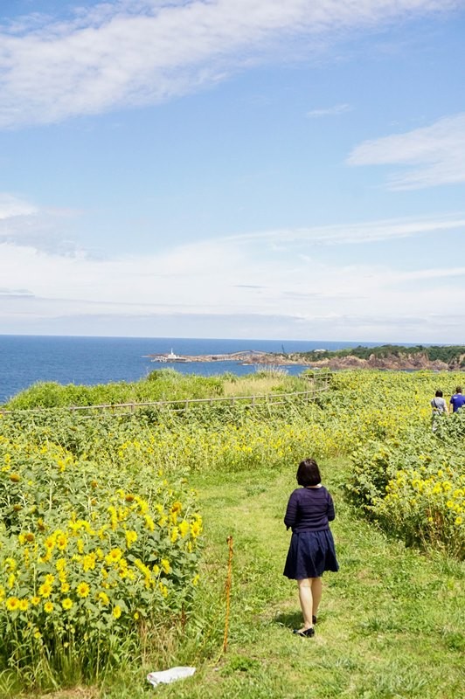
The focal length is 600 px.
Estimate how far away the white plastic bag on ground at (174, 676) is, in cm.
464.6
